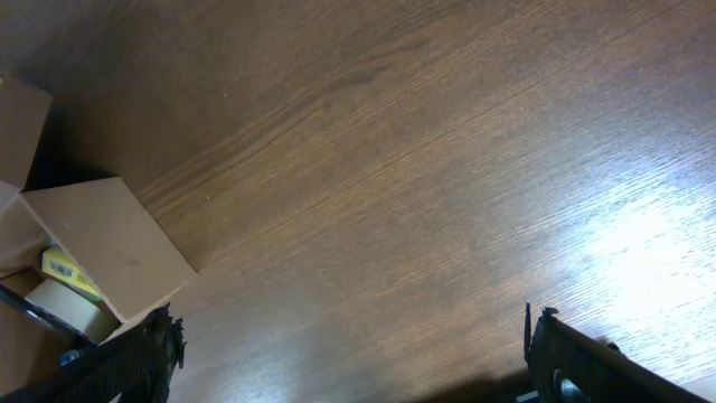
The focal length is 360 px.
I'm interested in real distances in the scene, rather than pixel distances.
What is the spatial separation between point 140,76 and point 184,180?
0.361 feet

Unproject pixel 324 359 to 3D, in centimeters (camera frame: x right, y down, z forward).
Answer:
(-3.2, 17.0, 38.6)

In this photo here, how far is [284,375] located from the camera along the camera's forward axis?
15.71 inches

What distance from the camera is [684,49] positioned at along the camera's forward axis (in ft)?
0.908

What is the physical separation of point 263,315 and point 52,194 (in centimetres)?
22.1

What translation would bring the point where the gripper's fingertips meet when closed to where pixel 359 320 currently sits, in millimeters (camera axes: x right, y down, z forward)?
(5, 88, 275)

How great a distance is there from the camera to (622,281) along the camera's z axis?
12.52 inches

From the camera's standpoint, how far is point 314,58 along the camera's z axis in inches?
12.80

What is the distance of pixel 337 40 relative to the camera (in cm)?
31.9

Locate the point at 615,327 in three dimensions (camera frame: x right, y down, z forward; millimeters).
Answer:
(237, 116, 327)

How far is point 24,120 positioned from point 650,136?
543mm

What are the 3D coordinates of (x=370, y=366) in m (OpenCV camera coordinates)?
(0.017, 0.174, 0.378)

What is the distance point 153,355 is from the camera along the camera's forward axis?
0.082m

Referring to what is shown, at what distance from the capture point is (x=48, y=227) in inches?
11.33

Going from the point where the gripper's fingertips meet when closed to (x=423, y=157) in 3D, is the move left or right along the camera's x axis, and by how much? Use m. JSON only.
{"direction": "right", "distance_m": 0.062}

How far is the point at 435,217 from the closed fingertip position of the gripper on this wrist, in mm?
252

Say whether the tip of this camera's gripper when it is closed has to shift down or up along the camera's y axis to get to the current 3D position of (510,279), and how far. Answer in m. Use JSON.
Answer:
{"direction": "down", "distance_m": 0.038}

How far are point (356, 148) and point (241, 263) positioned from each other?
0.172 m

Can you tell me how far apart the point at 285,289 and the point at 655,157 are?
0.352 metres

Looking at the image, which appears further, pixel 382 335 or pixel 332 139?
pixel 382 335

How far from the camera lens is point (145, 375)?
80mm

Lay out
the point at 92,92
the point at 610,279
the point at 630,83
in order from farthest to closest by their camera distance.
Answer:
the point at 92,92
the point at 610,279
the point at 630,83

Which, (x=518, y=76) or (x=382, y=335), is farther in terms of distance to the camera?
(x=382, y=335)

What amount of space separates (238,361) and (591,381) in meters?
0.405

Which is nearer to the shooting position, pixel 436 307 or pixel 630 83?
pixel 630 83

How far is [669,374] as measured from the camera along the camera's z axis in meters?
0.327

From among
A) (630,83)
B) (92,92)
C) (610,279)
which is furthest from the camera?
(92,92)
